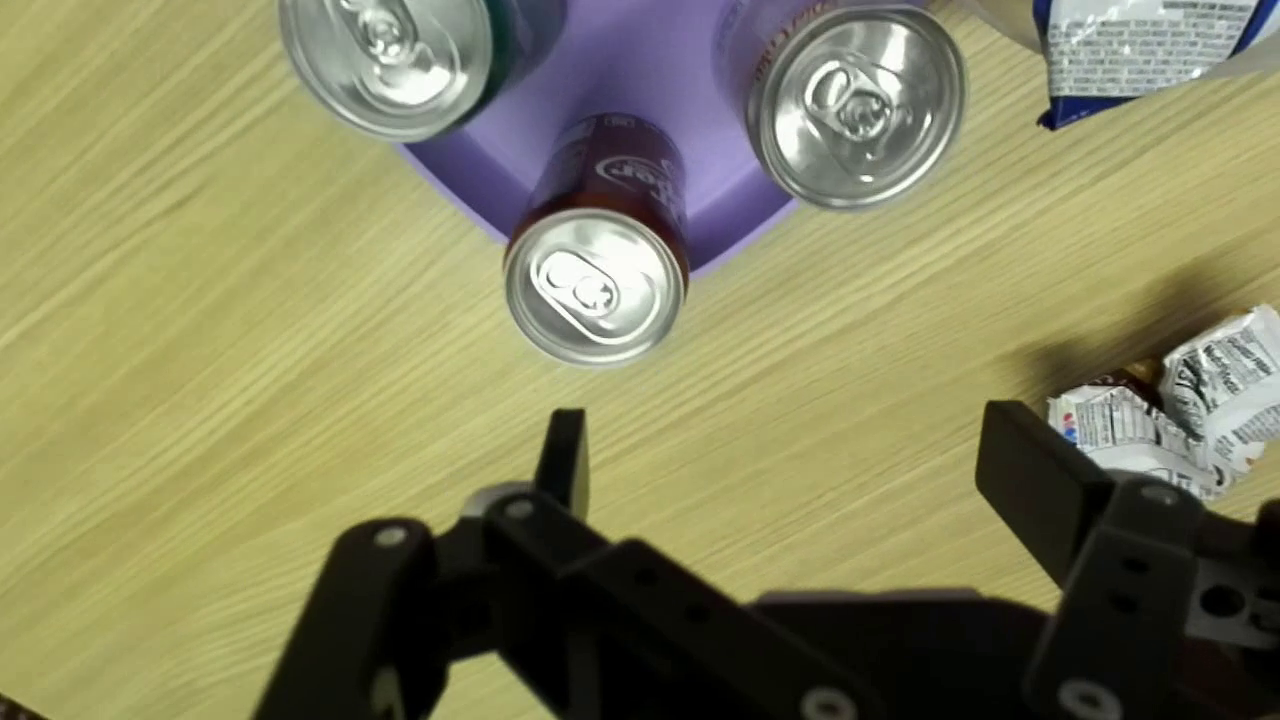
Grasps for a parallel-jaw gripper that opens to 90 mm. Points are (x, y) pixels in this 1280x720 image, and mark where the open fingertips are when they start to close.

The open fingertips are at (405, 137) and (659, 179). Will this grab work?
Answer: No

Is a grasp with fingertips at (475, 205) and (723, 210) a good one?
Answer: Yes

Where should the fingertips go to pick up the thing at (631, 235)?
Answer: [[482, 223], [714, 270]]

